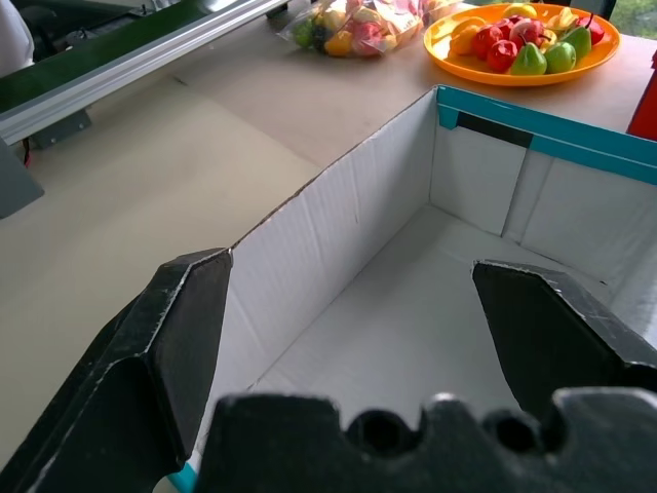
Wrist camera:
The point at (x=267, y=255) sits 0.202 m from the camera.
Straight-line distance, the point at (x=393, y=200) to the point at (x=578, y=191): 0.111 m.
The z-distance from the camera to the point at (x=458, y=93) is 0.256 m.
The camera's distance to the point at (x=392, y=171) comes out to 0.266 m.
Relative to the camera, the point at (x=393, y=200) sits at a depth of 0.284 m.
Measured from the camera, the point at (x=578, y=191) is 0.239 m away.
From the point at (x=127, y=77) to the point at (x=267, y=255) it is 0.350 m.
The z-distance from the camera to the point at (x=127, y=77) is 0.436 m.
